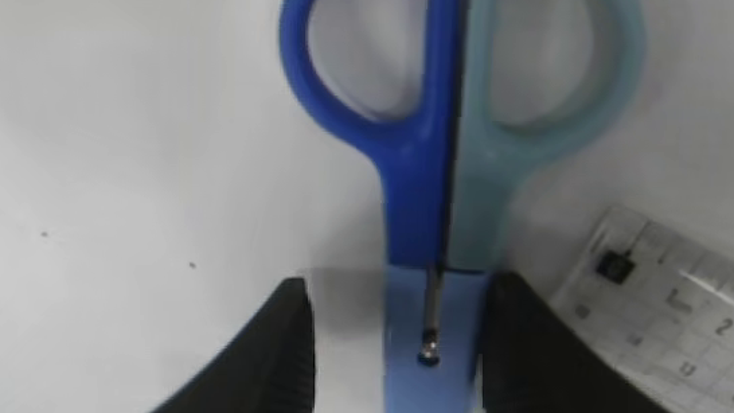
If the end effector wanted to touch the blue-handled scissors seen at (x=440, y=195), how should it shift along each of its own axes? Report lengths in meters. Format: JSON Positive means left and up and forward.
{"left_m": -0.007, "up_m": 0.024, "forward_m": -0.006}

